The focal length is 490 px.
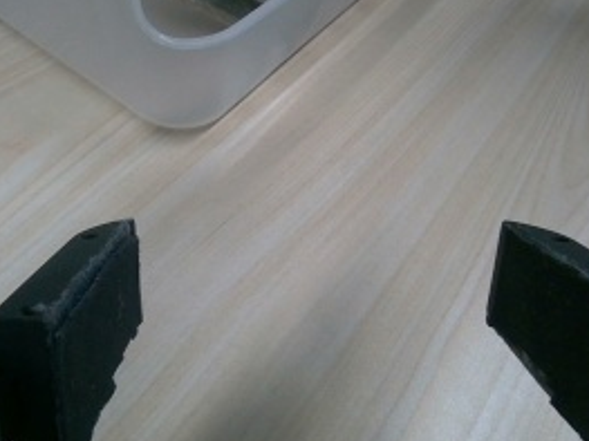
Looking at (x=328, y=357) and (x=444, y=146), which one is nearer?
(x=328, y=357)

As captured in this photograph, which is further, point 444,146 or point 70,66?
point 444,146

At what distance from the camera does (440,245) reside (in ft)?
0.607

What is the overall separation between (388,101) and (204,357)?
0.137m

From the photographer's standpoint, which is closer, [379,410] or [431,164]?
[379,410]

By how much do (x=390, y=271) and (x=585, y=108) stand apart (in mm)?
144

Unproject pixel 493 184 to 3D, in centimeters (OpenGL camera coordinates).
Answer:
(8.2, 1.5, -20.5)

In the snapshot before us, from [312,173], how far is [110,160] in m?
0.077

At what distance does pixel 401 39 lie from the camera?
243 millimetres

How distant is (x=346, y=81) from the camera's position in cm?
22.1

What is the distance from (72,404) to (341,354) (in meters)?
0.106

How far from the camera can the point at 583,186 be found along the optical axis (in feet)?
0.700

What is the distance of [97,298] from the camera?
7.0 cm

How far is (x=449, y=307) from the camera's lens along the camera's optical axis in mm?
173

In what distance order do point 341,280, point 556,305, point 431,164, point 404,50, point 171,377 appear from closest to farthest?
point 556,305 < point 171,377 < point 341,280 < point 431,164 < point 404,50

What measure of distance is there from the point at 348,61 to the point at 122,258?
177 millimetres

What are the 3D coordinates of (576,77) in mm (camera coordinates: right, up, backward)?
(143, 73, -251)

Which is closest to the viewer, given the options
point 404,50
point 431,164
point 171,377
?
point 171,377

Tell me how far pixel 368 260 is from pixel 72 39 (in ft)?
0.431

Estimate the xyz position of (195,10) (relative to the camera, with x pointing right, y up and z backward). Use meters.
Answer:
(-0.046, 0.099, -0.226)

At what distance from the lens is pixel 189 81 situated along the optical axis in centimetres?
15.7

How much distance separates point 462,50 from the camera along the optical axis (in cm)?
24.6

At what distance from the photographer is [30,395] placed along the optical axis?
0.194ft
